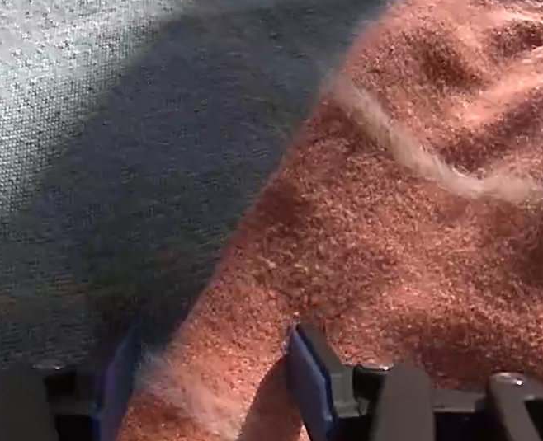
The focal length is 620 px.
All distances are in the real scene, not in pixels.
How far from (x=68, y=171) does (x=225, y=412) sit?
0.081 meters

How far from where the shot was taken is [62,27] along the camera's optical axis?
194 millimetres

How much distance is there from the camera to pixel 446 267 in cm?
17.1

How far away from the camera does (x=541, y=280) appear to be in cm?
16.8

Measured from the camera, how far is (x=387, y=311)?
0.535 ft

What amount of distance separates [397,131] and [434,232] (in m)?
0.037

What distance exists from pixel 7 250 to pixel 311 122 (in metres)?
0.100

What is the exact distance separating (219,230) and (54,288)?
1.91 inches

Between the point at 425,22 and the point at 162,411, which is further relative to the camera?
the point at 425,22

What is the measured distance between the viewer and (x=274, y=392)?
0.493ft

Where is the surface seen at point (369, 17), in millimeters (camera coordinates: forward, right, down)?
(231, 39, -79)

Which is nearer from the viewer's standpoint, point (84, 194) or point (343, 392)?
point (343, 392)

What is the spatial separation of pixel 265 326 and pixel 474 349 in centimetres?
5.6

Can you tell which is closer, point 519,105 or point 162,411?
point 162,411

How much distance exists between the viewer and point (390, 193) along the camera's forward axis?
0.601ft

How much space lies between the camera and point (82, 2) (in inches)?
7.94

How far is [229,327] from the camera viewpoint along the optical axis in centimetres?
15.8

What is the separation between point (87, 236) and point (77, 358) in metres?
0.035

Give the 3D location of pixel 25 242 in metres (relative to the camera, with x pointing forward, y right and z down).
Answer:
(0.156, -0.066, 0.006)

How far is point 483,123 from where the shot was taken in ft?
0.651

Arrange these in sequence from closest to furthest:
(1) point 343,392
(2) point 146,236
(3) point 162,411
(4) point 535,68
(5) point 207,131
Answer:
1. (1) point 343,392
2. (3) point 162,411
3. (2) point 146,236
4. (5) point 207,131
5. (4) point 535,68

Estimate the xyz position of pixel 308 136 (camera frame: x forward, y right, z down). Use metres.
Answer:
(0.189, 0.011, -0.026)

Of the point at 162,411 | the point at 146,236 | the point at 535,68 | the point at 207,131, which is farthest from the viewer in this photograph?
the point at 535,68
